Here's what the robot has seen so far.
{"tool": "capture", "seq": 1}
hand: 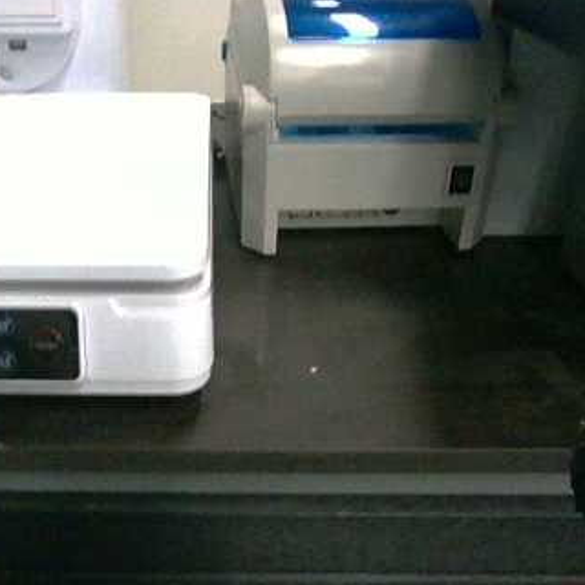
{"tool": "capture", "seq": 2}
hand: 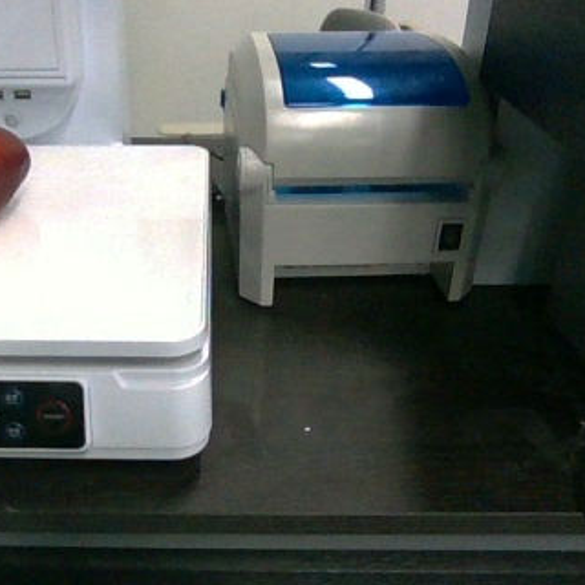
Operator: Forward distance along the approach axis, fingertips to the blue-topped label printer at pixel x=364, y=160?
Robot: 0.398 m
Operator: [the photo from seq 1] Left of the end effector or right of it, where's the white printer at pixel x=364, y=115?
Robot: Right
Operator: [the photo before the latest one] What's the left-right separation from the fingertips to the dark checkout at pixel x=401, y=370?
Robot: Right by 0.104 m
